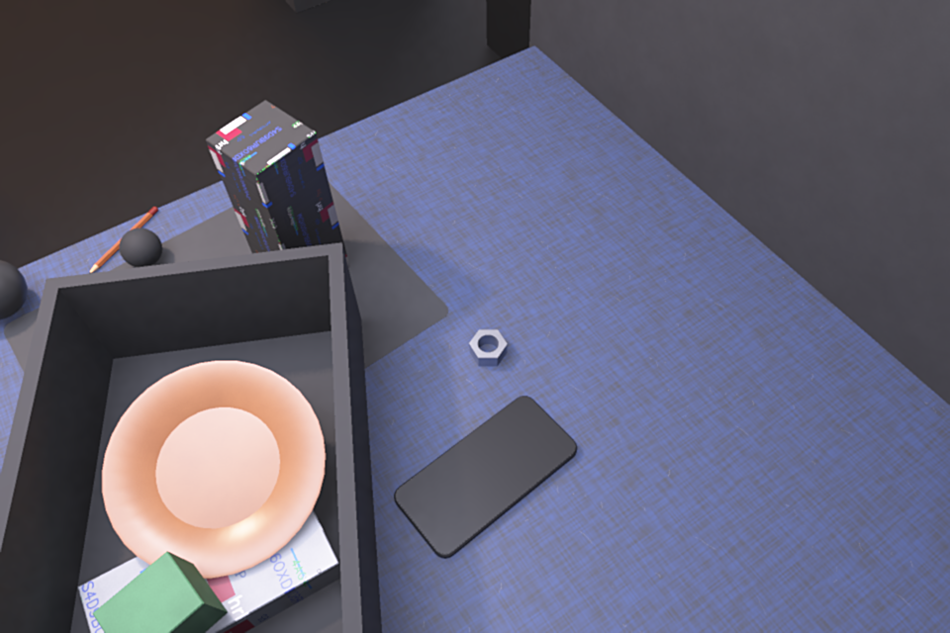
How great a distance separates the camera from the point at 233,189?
70.4cm

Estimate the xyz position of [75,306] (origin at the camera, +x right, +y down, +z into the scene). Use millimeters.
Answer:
(-359, -9, 688)

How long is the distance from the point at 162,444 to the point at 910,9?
67.8 centimetres

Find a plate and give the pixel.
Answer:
[214, 467]

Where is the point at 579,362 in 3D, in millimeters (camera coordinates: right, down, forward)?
(102, 45, 750)

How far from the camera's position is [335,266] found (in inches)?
26.46

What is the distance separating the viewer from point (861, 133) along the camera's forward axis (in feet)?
2.154

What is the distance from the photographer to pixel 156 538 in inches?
23.82

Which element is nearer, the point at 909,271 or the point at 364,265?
the point at 909,271

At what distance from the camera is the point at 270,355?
2.491ft

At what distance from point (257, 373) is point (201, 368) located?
0.048 meters

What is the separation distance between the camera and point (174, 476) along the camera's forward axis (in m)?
0.630

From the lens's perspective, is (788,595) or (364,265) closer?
(788,595)

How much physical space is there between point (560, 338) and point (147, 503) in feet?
1.318

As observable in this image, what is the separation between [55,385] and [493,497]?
14.99 inches

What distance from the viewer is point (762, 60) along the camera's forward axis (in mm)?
713

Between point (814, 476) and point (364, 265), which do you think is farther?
point (364, 265)

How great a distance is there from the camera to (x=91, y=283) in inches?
26.29
